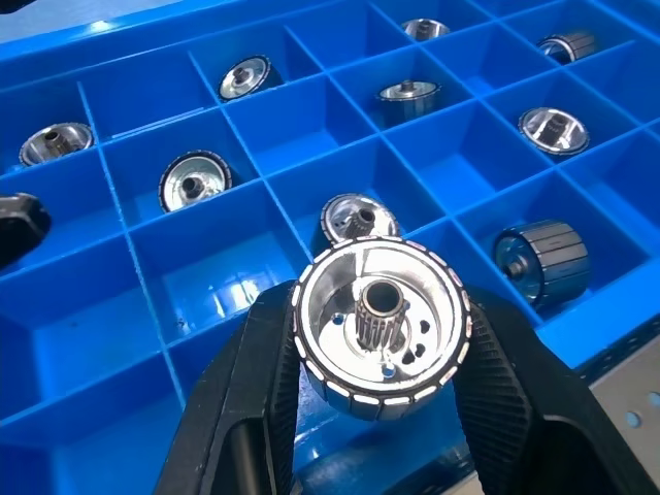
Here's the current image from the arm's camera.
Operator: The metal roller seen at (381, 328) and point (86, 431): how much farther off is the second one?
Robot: Around 6.9 cm deeper.
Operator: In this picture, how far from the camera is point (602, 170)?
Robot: About 20.8 cm from the camera.
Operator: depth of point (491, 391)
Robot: Its depth is about 7.1 cm.
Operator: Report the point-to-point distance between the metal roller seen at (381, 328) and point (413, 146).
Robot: Roughly 14.8 cm in a straight line.
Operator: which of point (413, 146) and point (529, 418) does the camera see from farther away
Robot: point (413, 146)
